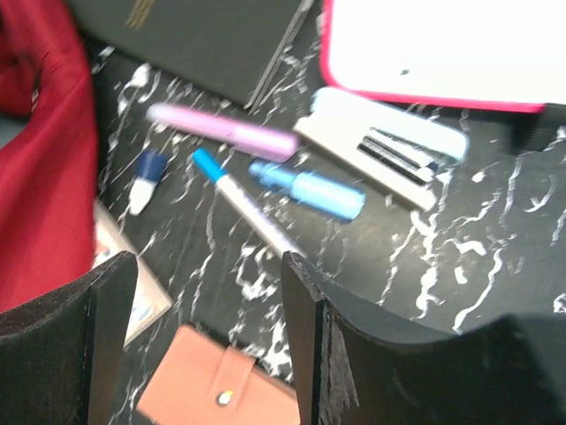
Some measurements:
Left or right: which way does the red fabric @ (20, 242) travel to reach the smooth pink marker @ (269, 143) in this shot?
right
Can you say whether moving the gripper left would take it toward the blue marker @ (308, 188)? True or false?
false
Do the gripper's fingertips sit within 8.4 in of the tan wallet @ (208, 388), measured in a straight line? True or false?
true
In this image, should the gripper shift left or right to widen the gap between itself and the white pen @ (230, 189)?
left
